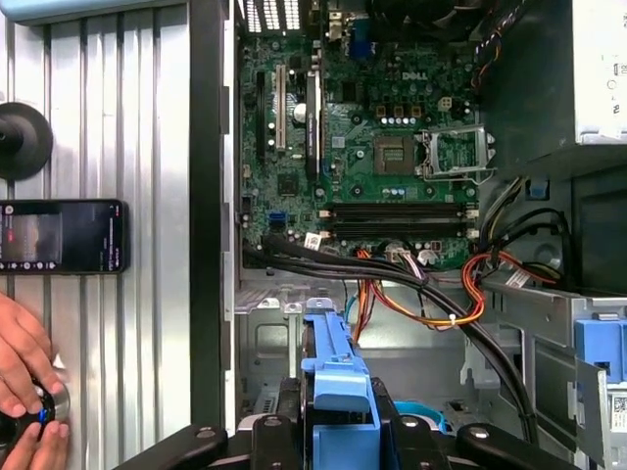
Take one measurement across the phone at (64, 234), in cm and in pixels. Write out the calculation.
Physical size ≈ 7.6 cm
Edges: (64, 200), (64, 272)
Size in pixels = 272 - 200 = 72 px
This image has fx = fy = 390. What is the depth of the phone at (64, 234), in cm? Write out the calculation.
Depth = focal length · physical size / size in pixels = 390 · 7.6 / 72 = 41.2 cm
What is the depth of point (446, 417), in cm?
38.7
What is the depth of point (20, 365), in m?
0.371
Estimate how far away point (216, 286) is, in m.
0.243
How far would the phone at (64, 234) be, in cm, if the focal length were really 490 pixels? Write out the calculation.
Depth = focal length · physical size / size in pixels = 490 · 7.6 / 72 = 51.7 cm
